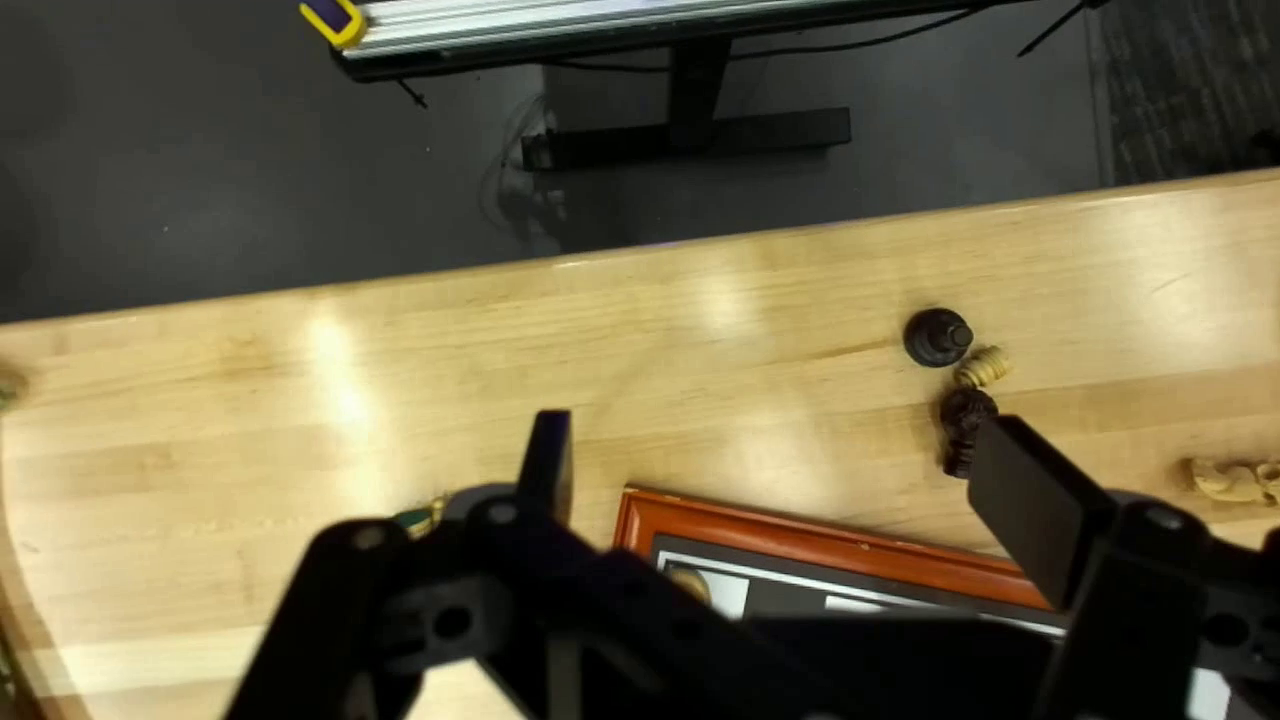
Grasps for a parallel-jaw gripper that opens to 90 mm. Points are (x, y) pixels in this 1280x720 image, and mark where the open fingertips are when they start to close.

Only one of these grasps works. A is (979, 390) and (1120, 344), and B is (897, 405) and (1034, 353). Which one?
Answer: B

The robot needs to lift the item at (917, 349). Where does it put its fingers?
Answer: [[911, 396], [1023, 366]]

